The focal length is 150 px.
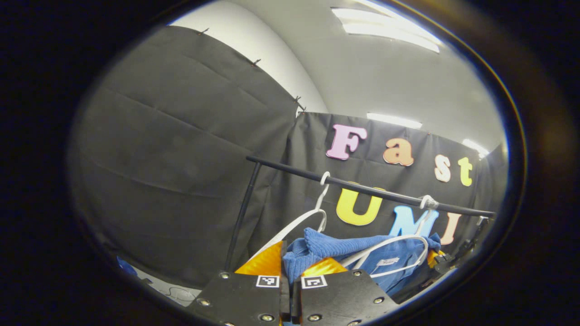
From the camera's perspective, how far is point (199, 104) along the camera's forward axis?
2.025 ft

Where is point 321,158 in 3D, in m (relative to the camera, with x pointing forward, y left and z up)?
(1.046, -0.236, 0.055)

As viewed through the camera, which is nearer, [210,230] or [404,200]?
[404,200]

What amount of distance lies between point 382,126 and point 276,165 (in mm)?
970

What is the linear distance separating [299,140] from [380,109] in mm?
2271

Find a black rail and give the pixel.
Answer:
(372, 190)

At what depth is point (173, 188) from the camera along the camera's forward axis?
0.539 meters

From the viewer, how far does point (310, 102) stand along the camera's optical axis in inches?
79.47

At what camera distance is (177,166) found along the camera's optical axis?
0.556 metres

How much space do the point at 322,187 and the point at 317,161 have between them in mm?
228

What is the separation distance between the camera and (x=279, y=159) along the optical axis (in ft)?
3.782

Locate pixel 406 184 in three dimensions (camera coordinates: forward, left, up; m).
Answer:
(0.669, -0.724, -0.141)

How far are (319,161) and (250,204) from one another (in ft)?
1.975

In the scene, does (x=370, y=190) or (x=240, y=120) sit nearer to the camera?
(x=370, y=190)

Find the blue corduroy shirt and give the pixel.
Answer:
(345, 251)

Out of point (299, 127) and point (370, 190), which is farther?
point (299, 127)

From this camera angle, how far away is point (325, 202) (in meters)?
0.872

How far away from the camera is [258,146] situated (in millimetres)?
986

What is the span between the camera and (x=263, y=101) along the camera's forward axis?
3.323ft
